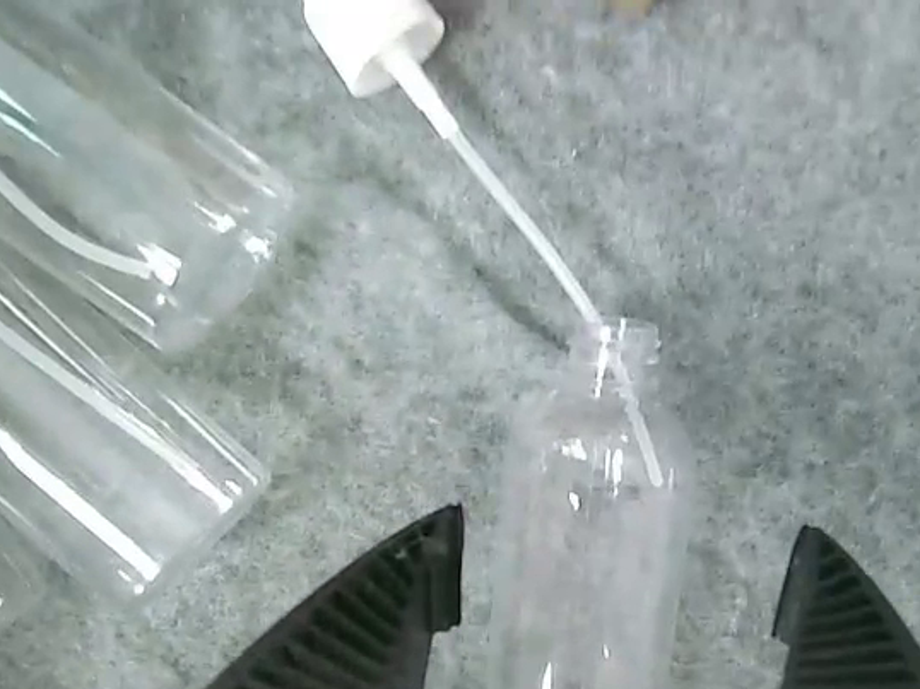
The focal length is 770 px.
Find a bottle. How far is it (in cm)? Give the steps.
Pixel: (589, 530)
Opposite edges: (498, 565), (677, 576)
Apparent size = sqrt((677 - 498)^2 + (576 - 565)^2) = 179 px
Physical size: about 4.5 cm
Distance = focal length * physical size / apparent size = 770 * 4.5 / 179 = 19.4 cm
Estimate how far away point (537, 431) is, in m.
0.183
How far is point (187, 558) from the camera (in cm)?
19.0
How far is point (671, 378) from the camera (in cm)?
18.1
